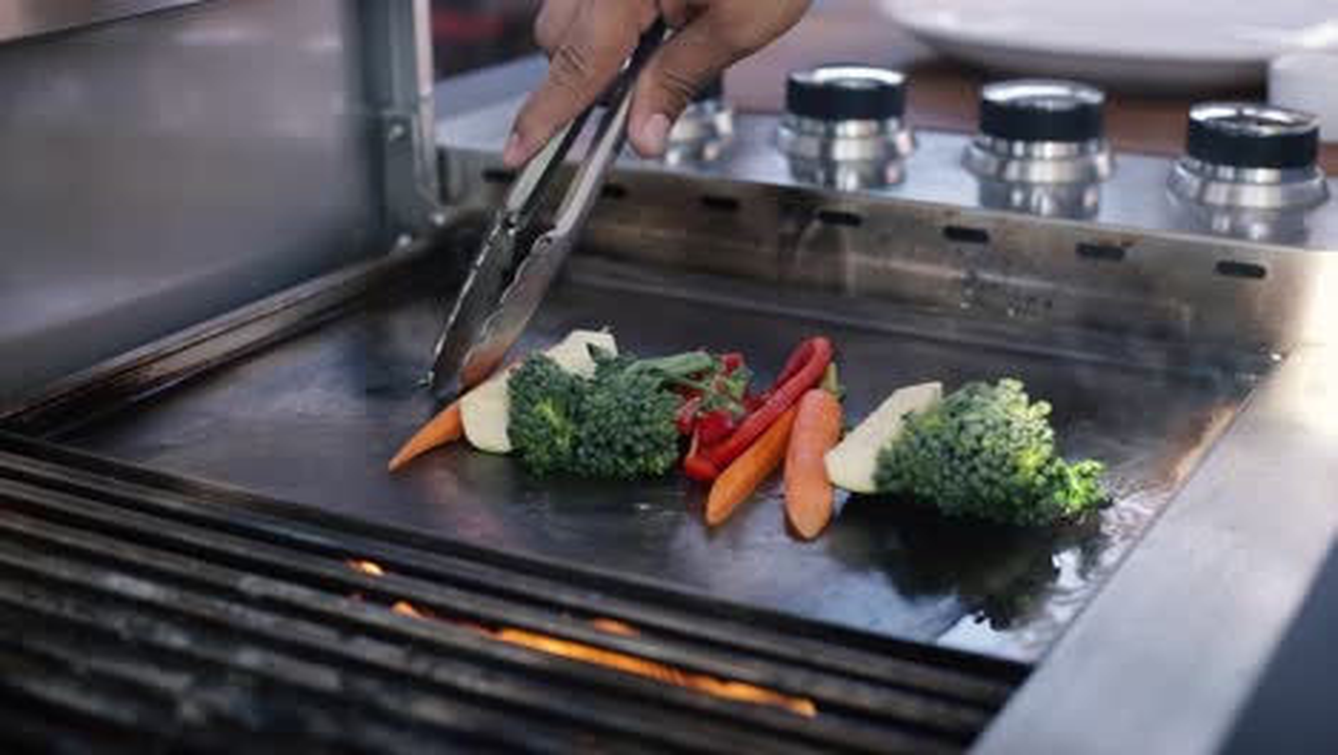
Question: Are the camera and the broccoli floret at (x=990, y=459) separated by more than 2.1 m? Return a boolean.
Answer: False

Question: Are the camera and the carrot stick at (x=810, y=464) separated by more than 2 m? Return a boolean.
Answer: False

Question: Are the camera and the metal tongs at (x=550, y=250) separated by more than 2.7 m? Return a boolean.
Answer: False

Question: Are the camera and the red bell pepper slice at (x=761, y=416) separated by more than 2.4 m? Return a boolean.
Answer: False

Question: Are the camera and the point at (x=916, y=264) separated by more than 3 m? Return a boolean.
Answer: False

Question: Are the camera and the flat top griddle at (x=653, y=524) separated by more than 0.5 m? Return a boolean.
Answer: True

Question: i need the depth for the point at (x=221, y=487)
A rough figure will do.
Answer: 1.09 m

